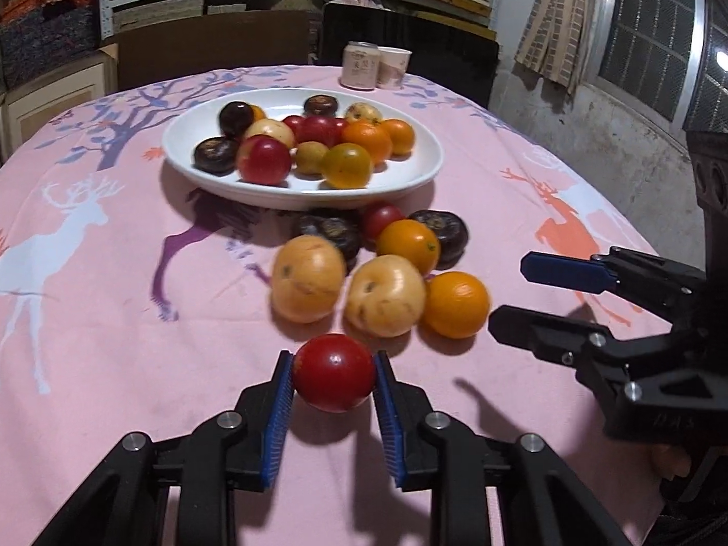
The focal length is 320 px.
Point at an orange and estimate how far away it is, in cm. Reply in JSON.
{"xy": [409, 239], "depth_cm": 16.7}
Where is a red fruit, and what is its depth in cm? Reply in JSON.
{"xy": [335, 374], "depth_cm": 10.2}
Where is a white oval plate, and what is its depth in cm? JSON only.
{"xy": [200, 116], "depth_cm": 27.9}
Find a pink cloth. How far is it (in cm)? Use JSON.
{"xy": [85, 344], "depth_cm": 13.3}
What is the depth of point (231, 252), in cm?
19.2
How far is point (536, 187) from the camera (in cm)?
31.9
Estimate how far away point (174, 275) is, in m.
0.17
